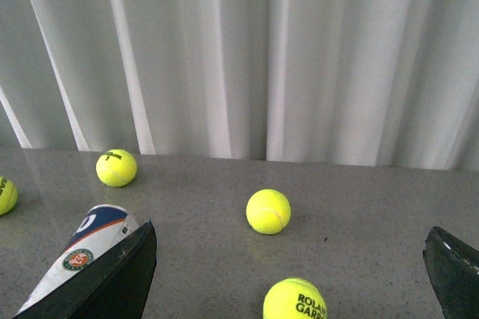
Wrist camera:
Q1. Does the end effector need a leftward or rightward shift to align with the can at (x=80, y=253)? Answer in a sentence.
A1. To bring the tool in line with the can at (x=80, y=253), nudge it left.

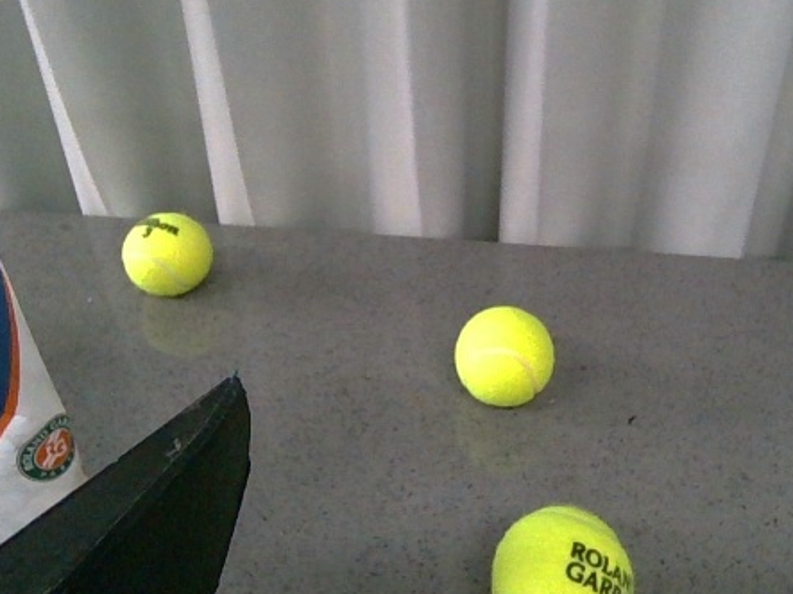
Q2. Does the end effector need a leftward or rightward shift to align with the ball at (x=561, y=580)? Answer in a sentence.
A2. To bring the tool in line with the ball at (x=561, y=580), nudge it right.

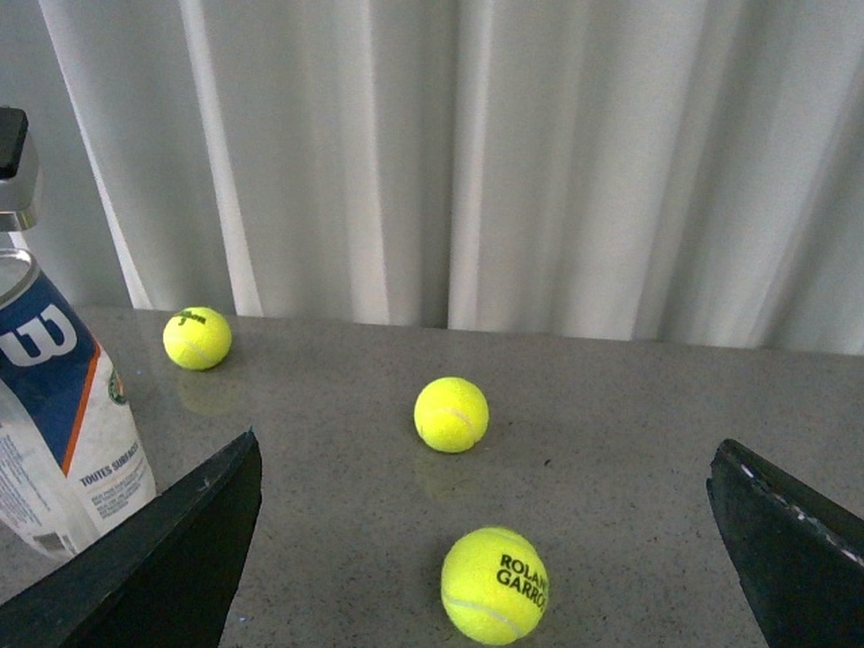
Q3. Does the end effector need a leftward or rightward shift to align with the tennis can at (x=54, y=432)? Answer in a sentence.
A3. To bring the tool in line with the tennis can at (x=54, y=432), nudge it left.

